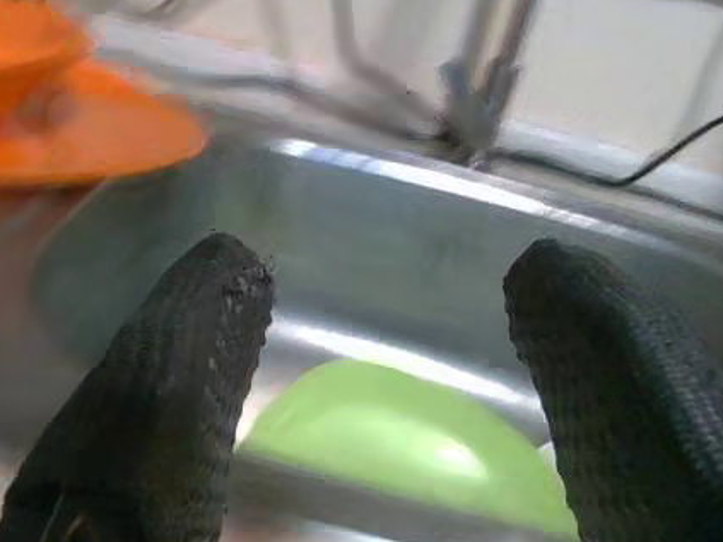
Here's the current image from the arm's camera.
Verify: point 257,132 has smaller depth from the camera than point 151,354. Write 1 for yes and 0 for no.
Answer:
0
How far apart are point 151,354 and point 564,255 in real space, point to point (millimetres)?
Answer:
57mm
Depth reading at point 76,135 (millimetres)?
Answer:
403mm
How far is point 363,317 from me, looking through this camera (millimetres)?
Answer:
604mm
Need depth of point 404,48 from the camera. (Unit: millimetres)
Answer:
608mm
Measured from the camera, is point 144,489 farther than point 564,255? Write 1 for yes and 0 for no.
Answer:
0
